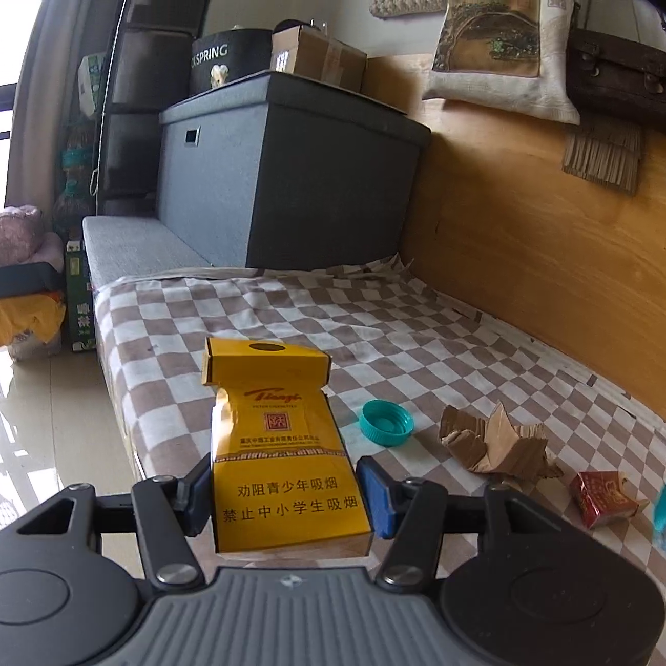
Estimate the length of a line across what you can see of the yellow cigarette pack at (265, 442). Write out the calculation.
True size ≈ 5.0 cm
Edge pixels: (211, 447), (341, 437)
Size in the image = √((341 - 211)² + (447 - 437)²) = 130 px
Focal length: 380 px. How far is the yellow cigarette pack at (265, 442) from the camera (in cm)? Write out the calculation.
Depth = focal length · true size / size in the image = 380 · 5.0 / 130 = 14.6 cm
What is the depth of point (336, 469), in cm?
13.4
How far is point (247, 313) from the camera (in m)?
0.515
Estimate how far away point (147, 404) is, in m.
0.321
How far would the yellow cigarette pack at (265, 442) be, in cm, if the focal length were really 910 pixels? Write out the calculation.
Depth = focal length · true size / size in the image = 910 · 5.0 / 130 = 35.0 cm
